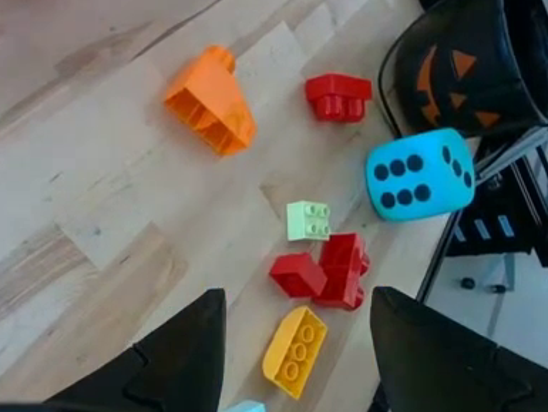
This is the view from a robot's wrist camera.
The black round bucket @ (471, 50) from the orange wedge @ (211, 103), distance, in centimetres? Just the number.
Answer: 29
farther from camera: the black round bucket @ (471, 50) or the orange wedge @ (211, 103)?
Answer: black round bucket
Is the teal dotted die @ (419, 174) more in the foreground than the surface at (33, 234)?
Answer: No
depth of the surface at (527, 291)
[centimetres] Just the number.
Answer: 299
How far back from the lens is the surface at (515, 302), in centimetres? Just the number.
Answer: 285
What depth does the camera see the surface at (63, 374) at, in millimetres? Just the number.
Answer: 251
